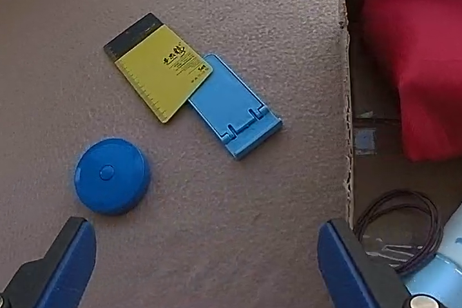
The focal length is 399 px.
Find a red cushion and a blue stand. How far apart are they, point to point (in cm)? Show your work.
Red cushion: pixel (456, 69), depth ≈ 16.9 cm
Blue stand: pixel (235, 114), depth ≈ 25.1 cm
Difference across the image ≈ 10.9 cm
Depth difference = 25.1 − 16.9 = 8.2 cm
Straight-line distance = √(difference across the image² + depth difference²) = √(10.9² + 8.2²) = 13.6 cm
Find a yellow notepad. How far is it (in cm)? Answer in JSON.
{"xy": [162, 67], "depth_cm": 28.4}
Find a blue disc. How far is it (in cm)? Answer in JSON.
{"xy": [111, 175], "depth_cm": 24.2}
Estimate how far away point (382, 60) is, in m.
0.208
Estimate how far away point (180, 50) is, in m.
0.286
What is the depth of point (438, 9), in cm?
19.8
